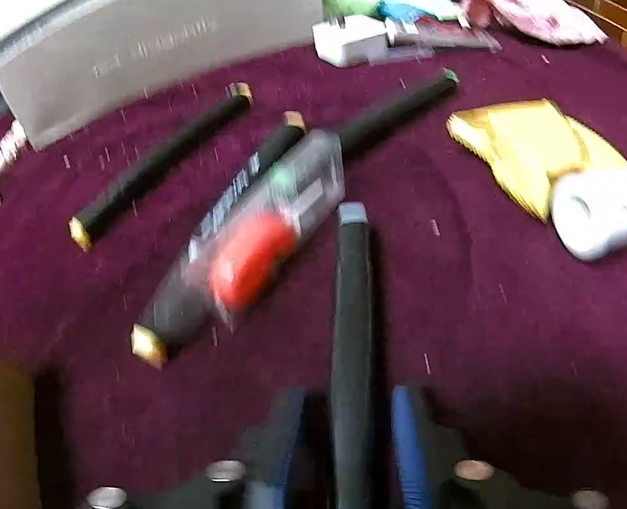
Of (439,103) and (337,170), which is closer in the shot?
(337,170)

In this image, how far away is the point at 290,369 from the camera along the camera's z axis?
13.3 centimetres

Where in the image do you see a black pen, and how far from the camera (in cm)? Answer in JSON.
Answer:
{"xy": [354, 300], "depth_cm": 13.4}

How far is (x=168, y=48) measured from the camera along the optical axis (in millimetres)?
274

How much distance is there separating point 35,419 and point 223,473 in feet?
0.40

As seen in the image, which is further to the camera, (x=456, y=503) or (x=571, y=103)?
(x=571, y=103)

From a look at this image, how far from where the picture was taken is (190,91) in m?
0.28

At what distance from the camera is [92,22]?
9.09 inches

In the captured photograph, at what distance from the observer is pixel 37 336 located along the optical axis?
0.523 feet

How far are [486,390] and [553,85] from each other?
0.810 ft

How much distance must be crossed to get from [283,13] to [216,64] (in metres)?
0.07

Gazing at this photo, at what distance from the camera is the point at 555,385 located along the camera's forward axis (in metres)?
0.11

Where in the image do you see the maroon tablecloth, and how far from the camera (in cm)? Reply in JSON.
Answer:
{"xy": [568, 376], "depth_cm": 11.3}

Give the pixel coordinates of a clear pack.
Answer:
(273, 221)

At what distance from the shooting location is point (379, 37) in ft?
0.88

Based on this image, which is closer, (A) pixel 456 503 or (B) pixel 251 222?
(A) pixel 456 503

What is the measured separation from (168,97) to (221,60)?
5.4cm

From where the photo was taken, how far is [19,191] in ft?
0.83

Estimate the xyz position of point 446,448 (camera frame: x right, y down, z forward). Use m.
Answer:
(0.029, 0.043, 0.076)

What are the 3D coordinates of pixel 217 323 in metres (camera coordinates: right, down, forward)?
(-0.038, 0.026, 0.149)
